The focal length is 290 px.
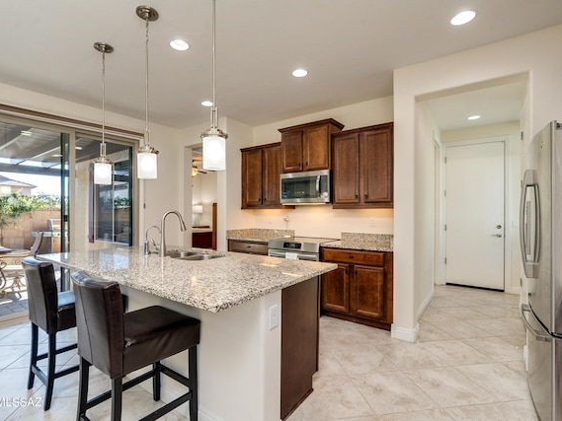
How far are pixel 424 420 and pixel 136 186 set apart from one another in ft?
14.8

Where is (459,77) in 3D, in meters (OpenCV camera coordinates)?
(1.61, -1.21, 2.71)

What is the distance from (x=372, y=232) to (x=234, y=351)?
2.76m

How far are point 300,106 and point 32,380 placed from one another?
394 cm

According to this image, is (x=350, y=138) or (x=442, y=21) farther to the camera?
(x=350, y=138)

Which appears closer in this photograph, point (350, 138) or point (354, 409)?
point (354, 409)

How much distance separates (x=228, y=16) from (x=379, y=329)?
130 inches

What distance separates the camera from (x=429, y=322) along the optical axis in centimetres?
347

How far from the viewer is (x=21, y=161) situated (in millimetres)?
3467

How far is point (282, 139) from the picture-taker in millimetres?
4218

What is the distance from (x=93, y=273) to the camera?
1.79 meters

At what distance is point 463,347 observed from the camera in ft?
9.36

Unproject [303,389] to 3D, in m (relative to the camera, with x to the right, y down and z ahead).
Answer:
(0.15, 1.23, 2.01)

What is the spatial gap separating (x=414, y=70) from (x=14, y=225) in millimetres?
4787

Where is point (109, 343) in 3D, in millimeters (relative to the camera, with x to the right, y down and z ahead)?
(-782, 606, 1314)

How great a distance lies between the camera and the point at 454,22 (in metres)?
2.26

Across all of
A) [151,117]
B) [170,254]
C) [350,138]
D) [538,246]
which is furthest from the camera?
[151,117]

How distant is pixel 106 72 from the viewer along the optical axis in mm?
2979

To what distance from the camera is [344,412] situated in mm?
1907

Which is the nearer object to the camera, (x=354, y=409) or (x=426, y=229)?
(x=354, y=409)

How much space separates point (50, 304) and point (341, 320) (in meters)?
2.86

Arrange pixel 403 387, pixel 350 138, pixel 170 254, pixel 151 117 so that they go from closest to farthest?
1. pixel 403 387
2. pixel 170 254
3. pixel 350 138
4. pixel 151 117

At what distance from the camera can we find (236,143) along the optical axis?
468cm
